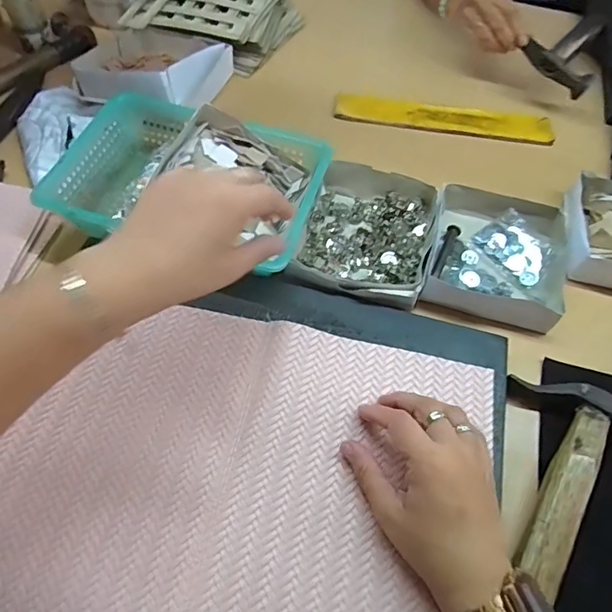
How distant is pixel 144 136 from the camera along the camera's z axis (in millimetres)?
549

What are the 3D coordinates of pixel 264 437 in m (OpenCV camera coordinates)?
(-0.032, 0.101, 0.375)

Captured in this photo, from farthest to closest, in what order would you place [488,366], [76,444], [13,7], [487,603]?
1. [13,7]
2. [488,366]
3. [76,444]
4. [487,603]

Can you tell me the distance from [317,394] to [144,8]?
56.0 centimetres

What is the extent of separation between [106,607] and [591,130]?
0.70 metres

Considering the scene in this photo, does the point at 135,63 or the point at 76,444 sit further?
the point at 135,63

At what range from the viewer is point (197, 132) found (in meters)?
0.48

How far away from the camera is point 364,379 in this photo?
0.41 m

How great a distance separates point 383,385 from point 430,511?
0.11 m

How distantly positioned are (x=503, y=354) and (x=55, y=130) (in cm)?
52.7

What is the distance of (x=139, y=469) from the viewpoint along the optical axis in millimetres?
359

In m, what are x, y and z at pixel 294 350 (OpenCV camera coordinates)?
(-0.010, 0.038, 0.409)

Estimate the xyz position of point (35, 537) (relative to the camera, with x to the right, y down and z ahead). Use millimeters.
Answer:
(-186, 159, 334)

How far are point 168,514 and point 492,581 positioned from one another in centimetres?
21.7

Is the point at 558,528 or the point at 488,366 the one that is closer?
the point at 558,528

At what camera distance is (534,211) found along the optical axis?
0.51 m

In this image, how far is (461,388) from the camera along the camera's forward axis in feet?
1.34

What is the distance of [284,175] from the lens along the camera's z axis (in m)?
0.51

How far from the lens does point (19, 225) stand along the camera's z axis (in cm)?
46.8

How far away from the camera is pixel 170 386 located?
395mm

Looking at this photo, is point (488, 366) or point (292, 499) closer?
point (292, 499)

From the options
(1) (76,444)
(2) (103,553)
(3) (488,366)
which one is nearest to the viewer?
(2) (103,553)

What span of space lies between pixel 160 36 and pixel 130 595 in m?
0.62
